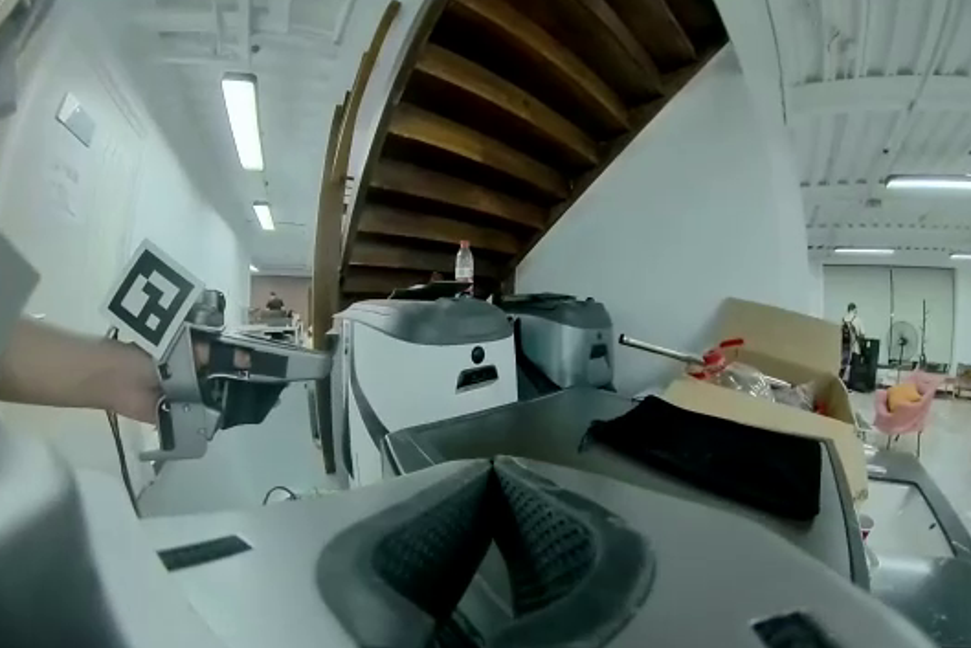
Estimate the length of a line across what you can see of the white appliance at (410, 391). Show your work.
True size ≈ 55.9 cm
Opposite edges: (344, 393), (516, 388)
Size in pixels = sqrt((516 - 344)^2 + (393 - 388)^2) = 172 px
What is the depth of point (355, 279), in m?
1.66
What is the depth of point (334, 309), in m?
1.52
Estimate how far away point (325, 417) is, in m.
1.39
